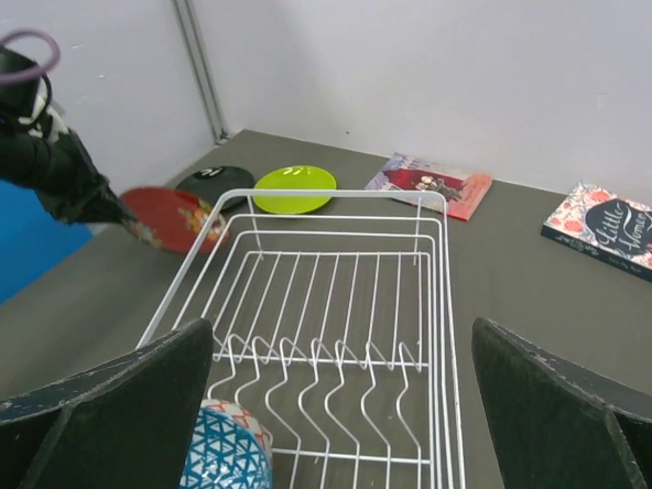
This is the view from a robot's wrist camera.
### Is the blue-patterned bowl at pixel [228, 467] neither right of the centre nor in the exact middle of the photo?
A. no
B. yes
B.

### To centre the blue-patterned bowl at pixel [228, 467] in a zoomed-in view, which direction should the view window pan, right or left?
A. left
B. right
A.

